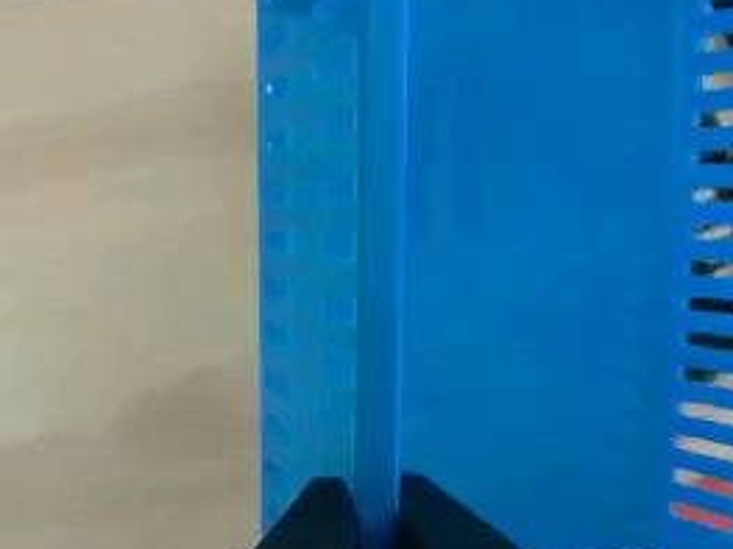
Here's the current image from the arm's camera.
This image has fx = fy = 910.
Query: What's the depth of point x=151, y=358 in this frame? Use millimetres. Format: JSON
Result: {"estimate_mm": 252}
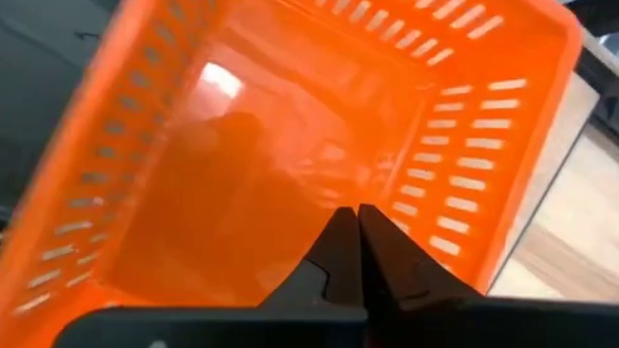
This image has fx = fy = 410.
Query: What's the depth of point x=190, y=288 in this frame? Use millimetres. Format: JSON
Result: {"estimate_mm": 181}
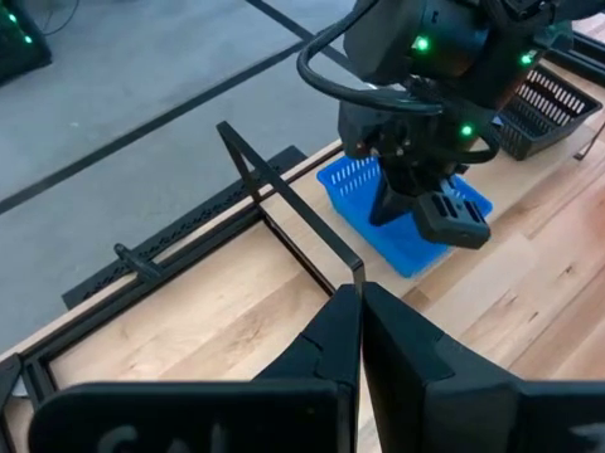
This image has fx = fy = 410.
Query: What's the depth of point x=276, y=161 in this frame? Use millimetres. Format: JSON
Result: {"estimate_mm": 983}
